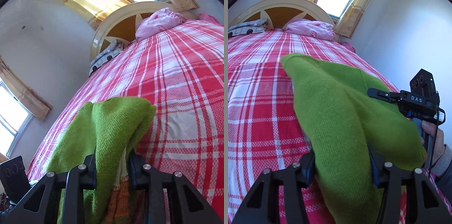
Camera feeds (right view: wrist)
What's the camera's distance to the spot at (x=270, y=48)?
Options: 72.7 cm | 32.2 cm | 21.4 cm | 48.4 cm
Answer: 32.2 cm
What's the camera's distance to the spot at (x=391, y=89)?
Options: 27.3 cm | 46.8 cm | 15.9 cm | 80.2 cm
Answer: 46.8 cm
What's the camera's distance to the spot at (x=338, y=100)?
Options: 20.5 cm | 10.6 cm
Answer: 10.6 cm
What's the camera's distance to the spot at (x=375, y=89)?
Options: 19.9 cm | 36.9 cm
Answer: 19.9 cm
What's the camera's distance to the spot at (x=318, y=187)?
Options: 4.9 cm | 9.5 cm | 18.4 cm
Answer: 9.5 cm
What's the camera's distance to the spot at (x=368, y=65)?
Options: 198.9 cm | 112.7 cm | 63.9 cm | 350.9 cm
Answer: 63.9 cm
